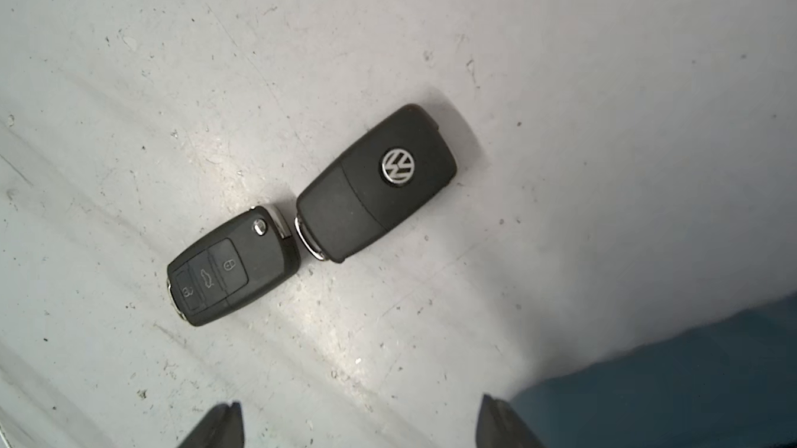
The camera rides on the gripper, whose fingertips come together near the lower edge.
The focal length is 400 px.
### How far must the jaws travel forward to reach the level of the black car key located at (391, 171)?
7.3cm

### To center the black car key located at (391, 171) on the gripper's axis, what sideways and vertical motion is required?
1.3cm to the right, 3.1cm up

